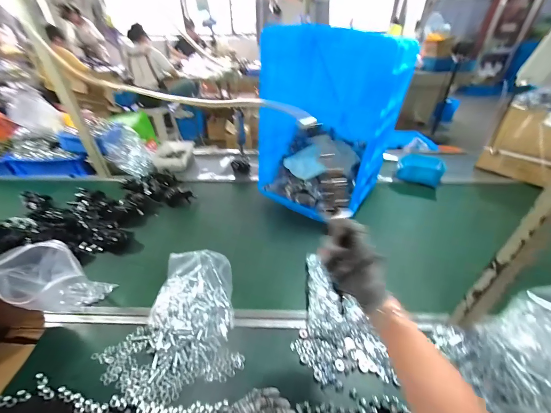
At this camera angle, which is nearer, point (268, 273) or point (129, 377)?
point (129, 377)

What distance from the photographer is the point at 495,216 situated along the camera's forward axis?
0.918m

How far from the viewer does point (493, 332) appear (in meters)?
0.531

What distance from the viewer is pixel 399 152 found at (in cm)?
141.3

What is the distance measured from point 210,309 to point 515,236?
606mm

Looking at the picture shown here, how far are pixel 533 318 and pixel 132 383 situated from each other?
32.43 inches

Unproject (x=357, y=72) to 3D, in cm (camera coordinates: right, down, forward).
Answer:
(27.7, -45.6, 84.7)

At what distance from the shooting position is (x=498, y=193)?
0.912 m

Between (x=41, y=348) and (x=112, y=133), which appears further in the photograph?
(x=112, y=133)

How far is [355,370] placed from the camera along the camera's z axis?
51.2 centimetres

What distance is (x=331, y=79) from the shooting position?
34.85 inches

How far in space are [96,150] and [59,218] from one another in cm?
36.5

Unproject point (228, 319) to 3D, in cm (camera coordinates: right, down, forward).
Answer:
(-11.0, 26.7, 58.8)

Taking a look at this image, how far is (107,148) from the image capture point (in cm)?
110.1

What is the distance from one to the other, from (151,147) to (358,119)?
1.477 m

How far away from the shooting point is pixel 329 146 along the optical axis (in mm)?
913

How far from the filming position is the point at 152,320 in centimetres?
58.0

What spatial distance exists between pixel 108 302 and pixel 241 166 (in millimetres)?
713

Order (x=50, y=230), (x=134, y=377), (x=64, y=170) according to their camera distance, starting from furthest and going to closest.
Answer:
1. (x=64, y=170)
2. (x=50, y=230)
3. (x=134, y=377)

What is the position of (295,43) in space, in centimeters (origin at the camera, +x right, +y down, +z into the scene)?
(6.4, -52.5, 80.3)

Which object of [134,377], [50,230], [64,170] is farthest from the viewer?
[64,170]

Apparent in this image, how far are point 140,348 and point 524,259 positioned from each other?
0.750 meters

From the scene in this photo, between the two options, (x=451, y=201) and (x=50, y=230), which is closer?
(x=50, y=230)
